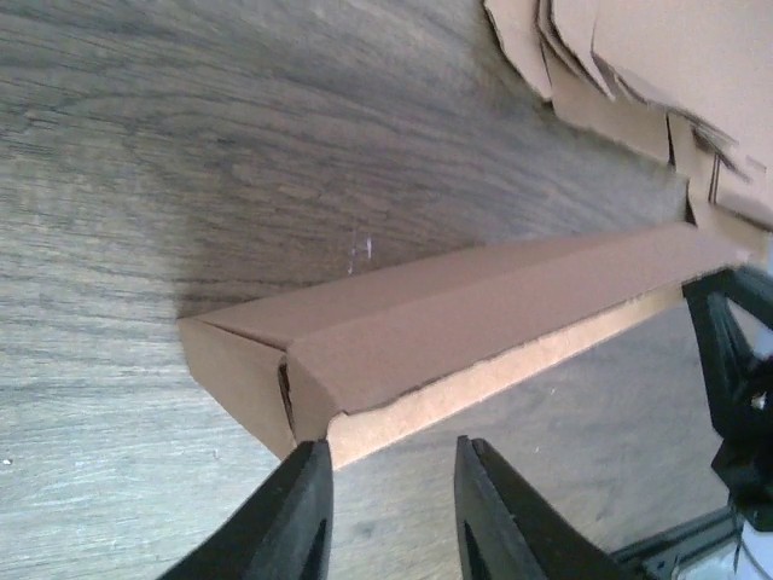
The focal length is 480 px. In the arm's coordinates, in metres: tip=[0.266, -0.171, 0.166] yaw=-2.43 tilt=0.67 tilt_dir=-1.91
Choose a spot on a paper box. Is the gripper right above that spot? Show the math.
Paper box: pixel (360, 361)
Going straight down, the gripper lands at: (346, 433)
Gap right in the picture ≈ 0.006 m
Gap up in the picture ≈ 0.016 m
Picture right, in the arm's axes = (cos(yaw), sin(yaw)) = (cos(-2.43), sin(-2.43)) = (-0.757, -0.653)
Picture up, in the arm's axes = (-sin(yaw), cos(yaw)) = (0.653, -0.757)
Move = gap right × picture right + gap up × picture up = 0.006 × (-0.757, -0.653) + 0.016 × (0.653, -0.757) = (0.006, -0.016) m
Goal = tip + move = (0.266, -0.171) + (0.006, -0.016) = (0.272, -0.187) m
Distance to move = √(0.006² + (-0.016)²) = 0.017 m
Lined up (within 0.02 m)? 0.017 < 0.02, so yes
